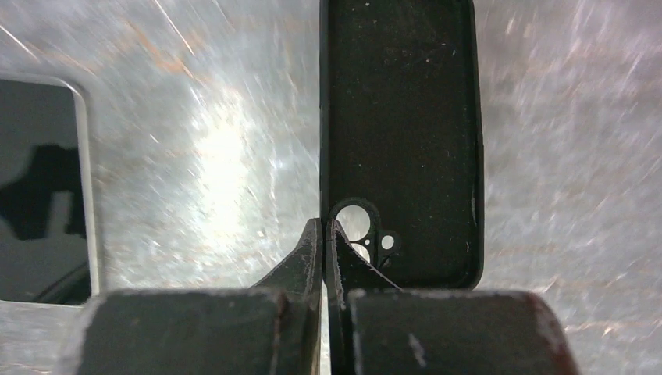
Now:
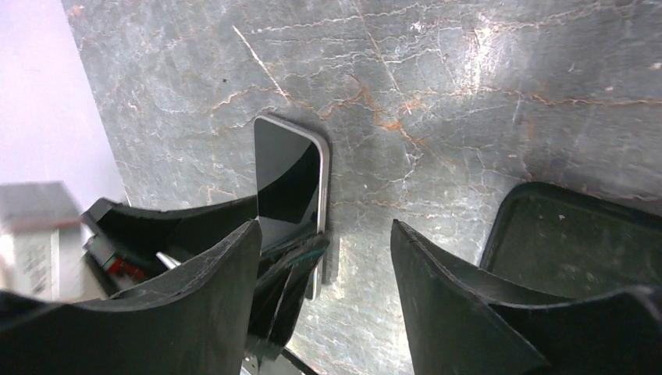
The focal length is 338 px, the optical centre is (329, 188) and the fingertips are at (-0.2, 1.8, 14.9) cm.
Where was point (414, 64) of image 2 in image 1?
[189, 5]
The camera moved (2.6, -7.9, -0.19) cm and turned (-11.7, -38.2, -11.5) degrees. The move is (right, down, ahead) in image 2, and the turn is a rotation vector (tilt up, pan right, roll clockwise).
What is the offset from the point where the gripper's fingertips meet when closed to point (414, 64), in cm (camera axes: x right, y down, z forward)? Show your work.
Same point in image 1: (189, 5)
Lens distortion: small
Without the rotation = (189, 5) rotated by (11.7, 38.2, 11.5) degrees = (474, -100)
Shift in y = -100 − 64 = -164 px
Pixels from centre = -100 − 188 = -288 px
Depth = (focal length × move down − pixels from centre × move ahead) ÷ shift = (338 × (-7.9) − (-288) × (-0.19)) ÷ (-164) = (-2670.2 − 54.72) ÷ (-164) = -2724.92 ÷ (-164) = 16.6 cm
Right of the camera = (x − centre x) × depth ÷ focal length = (414 − 329) × 16.6 ÷ 338 = 4.2 cm
Down from the camera = (y − centre y) × depth ÷ focal length = (64 − 188) × 16.6 ÷ 338 = -6.1 cm
Offset = (right, down, depth) − fingertips = (4.2, -6.1, 16.6) − (-0.2, 1.8, 14.9) = (4.4, -7.9, 1.7) cm
Between the fingers? no
